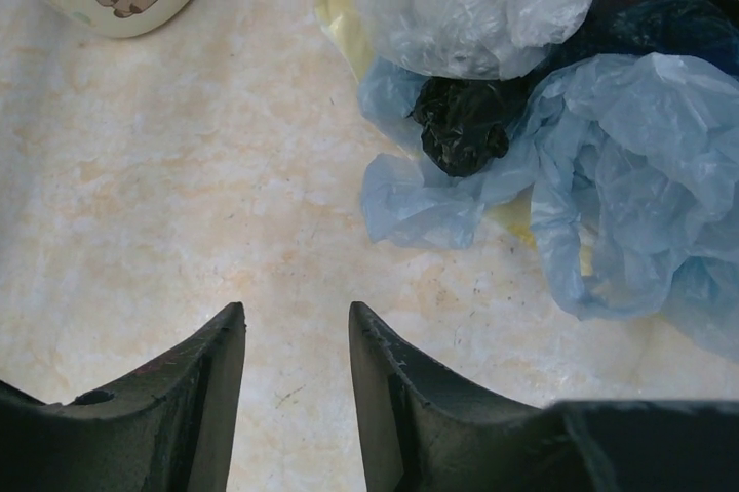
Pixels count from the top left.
**Question:** Is the gripper lined up with the small black bag at pixel (468, 123) to within 5 cm? (Y/N)
**Answer:** N

**Question:** Which way to the white bag at pixel (468, 31) from the tool tip, left or right? Reply in plain English.
**Answer:** Right!

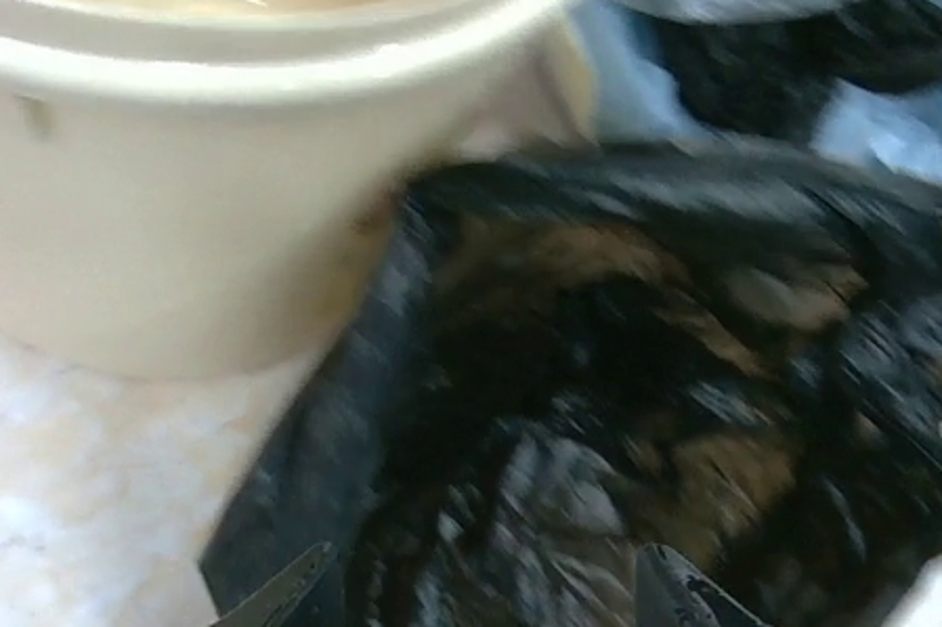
**Question:** Is the gripper lined up with the bin at pixel (152, 179) to within 5 cm? (Y/N)
**Answer:** N

